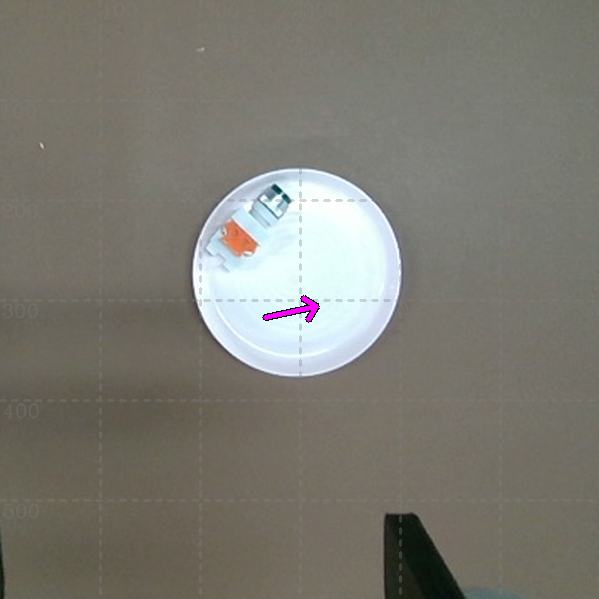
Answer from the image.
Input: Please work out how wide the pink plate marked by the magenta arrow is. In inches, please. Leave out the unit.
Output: 7.4
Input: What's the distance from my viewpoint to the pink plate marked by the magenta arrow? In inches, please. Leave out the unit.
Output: 23.4
